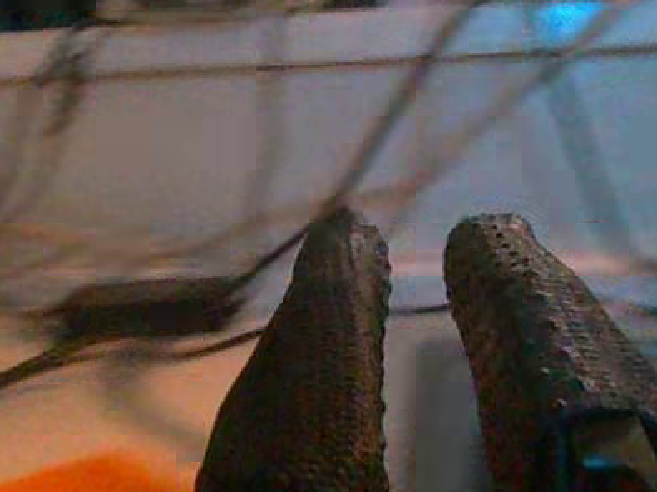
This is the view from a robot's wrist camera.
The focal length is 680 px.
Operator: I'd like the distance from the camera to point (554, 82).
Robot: Roughly 17.5 in from the viewpoint.
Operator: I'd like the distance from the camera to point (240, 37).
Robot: Roughly 18.4 in from the viewpoint.
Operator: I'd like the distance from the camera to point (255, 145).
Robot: Roughly 19.6 in from the viewpoint.
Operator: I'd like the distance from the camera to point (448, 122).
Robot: Roughly 18.5 in from the viewpoint.
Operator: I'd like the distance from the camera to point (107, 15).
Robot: Roughly 18.8 in from the viewpoint.
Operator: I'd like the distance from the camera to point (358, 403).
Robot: Roughly 2.6 in from the viewpoint.
